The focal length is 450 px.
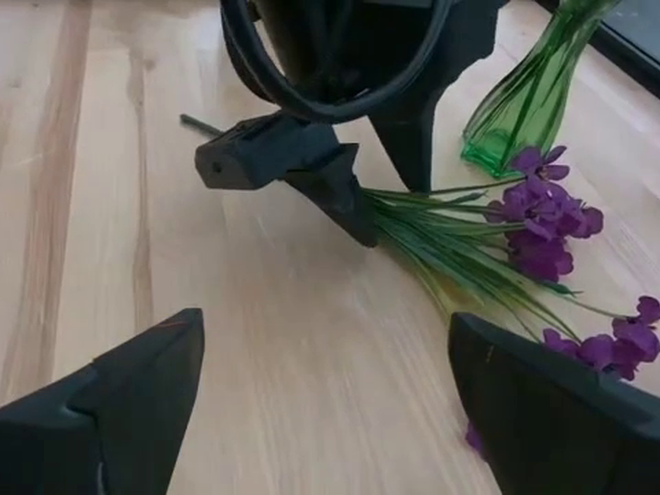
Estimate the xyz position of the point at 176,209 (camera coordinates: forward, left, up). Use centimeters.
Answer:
(27.4, 9.8, 2.4)

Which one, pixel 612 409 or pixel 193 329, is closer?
pixel 612 409

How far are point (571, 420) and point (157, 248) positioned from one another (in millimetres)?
230

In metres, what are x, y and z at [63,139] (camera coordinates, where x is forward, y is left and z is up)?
(0.297, 0.189, 0.077)

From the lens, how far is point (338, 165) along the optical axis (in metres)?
0.220

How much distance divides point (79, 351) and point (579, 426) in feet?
0.695

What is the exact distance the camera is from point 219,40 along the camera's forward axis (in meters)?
0.417

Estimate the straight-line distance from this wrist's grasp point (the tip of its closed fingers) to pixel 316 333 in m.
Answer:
0.130

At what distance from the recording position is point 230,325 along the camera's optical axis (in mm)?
230

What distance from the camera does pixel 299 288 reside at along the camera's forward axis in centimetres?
25.3

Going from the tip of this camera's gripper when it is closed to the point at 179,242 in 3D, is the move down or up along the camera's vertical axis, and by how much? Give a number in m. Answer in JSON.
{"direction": "up", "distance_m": 0.022}

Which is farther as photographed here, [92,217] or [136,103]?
[136,103]

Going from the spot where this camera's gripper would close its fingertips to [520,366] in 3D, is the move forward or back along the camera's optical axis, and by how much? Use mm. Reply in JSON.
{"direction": "back", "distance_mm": 28}

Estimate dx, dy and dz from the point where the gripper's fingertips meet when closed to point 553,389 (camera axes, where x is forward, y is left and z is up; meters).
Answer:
(-0.035, -0.036, -0.004)

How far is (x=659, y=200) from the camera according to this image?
1.192 feet

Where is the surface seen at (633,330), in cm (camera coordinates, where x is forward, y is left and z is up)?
(22.6, -14.5, -4.0)

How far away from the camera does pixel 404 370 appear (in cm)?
23.2

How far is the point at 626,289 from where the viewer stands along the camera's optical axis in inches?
11.65

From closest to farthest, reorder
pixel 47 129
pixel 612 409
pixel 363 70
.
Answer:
pixel 612 409
pixel 363 70
pixel 47 129

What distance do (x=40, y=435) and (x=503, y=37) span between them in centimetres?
57.9

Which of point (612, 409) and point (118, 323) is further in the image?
point (118, 323)

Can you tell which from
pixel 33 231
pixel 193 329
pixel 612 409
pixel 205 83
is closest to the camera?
pixel 612 409

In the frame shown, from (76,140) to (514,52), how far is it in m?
0.442

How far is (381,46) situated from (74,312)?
19.7cm

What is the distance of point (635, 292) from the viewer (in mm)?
297

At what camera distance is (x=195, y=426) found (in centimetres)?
19.5

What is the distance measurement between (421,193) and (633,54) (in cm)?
36.9
